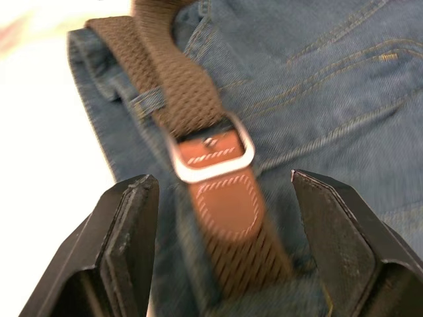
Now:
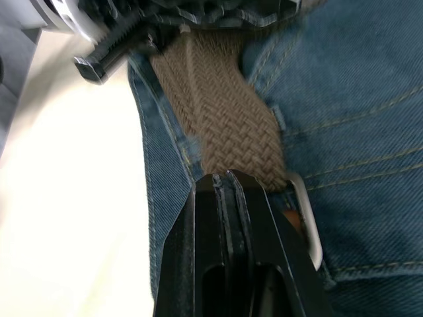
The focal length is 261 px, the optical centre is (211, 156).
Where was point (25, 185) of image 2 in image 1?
out of view
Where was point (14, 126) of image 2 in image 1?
out of view
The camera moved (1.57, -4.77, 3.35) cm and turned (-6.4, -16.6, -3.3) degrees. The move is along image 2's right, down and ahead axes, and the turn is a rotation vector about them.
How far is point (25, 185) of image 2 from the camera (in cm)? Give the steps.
Match in image 1: out of view, so can't triangulate
Depth by eye ≈ 22.2 cm
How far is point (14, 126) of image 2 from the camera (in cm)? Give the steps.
Match in image 1: out of view, so can't triangulate
Depth by eye ≈ 27.1 cm
